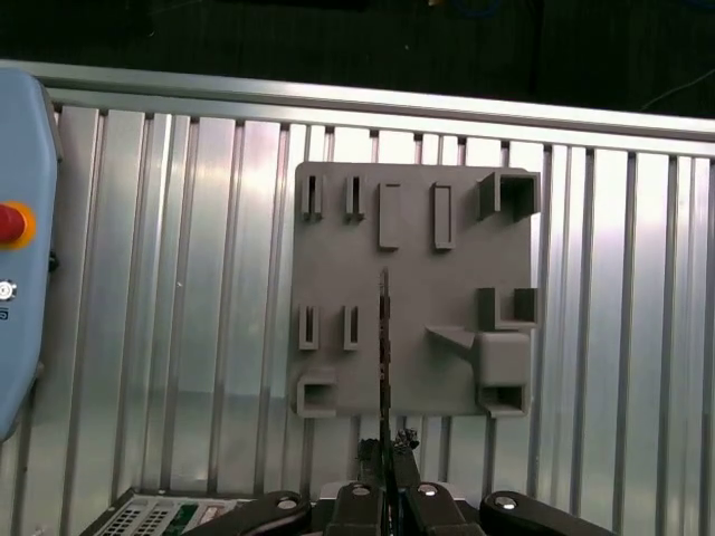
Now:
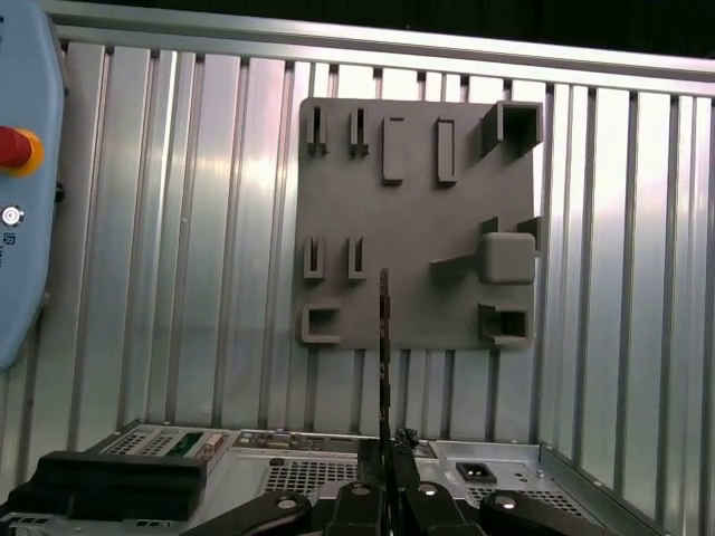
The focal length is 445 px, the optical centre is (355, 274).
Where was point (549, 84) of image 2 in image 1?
[547, 144]
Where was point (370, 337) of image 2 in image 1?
[366, 404]
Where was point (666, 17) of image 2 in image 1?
[665, 35]
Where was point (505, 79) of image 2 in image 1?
[503, 140]
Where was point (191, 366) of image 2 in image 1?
[186, 433]
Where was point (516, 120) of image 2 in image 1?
[514, 186]
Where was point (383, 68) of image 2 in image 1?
[380, 130]
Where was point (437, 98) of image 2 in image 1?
[434, 160]
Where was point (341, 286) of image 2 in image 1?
[336, 353]
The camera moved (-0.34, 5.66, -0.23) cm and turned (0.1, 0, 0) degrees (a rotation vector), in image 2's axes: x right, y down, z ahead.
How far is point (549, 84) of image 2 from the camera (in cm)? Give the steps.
Match in image 1: (547, 144)
Lens distortion: small
Without the rotation = (547, 144) rotated by (-0.1, 0, 0) degrees = (547, 145)
Disparity in y = 145 - 84 = 61 px
Pixels from centre = 145 - 274 = -129 px
Depth = (focal length × move down - pixels from centre × move ahead) / disparity = (445 × 5.66 - (-129) × (-0.23)) / 61 = (2518.7 - 29.67) / 61 = 2489.03 / 61 = 40.8 cm
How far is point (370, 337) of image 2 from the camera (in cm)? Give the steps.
Match in image 1: (366, 404)
Lens distortion: small
Without the rotation = (366, 404) rotated by (-0.1, 0, 0) degrees = (366, 405)
Disparity in y = 405 - 337 = 68 px
Pixels from centre = 405 - 274 = 131 px
Depth = (focal length × move down - pixels from centre × move ahead) / disparity = (445 × 5.66 - 131 × (-0.23)) / 68 = (2518.7 - (-30.13)) / 68 = 2548.83 / 68 = 37.5 cm
